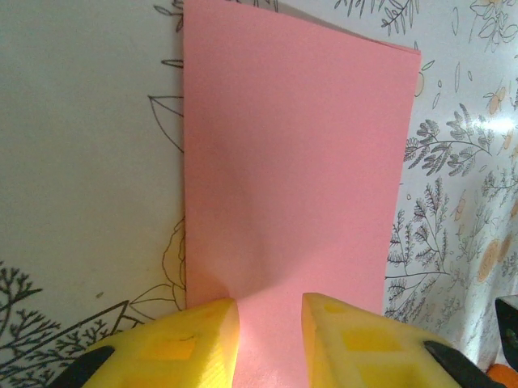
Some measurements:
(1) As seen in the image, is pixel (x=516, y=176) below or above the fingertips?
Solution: above
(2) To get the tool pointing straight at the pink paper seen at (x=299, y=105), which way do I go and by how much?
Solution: right 0.009 meters, up 0.056 meters
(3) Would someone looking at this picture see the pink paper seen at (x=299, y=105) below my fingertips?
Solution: no
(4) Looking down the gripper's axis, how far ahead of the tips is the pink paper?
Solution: 0.021 meters
